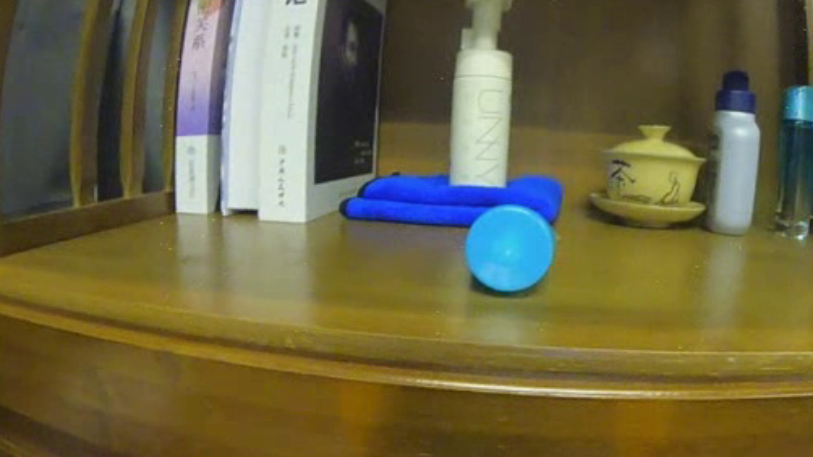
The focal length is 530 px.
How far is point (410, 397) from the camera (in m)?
0.136
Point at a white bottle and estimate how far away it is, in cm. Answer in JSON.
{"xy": [481, 93], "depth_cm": 35.7}
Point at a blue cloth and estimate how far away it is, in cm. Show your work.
Position in the image: (402, 198)
Opposite edges: (345, 200), (561, 200)
Size in the image = 561 - 345 = 216 px
Actual size ≈ 14.2 cm
Depth = focal length * actual size / size in the image = 530 * 14.2 / 216 = 34.8 cm
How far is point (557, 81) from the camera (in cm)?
45.3
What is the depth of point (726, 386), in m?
0.137
